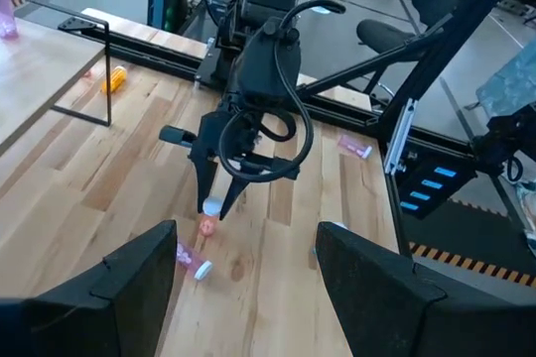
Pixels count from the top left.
Query: how far left or right do the fingers have to go to be in line with the pink bottle seen at 200,267
Write numbers in words.
Result: left by four centimetres
Query: how far is the pink bottle seen at 200,267 in front of gripper along the direction its pointing
Write numbers in words.
Result: twenty-seven centimetres
Query: On the wrist camera, does the arm need to shift up or down to be pointed dead at the pink bottle seen at 200,267?
Result: down
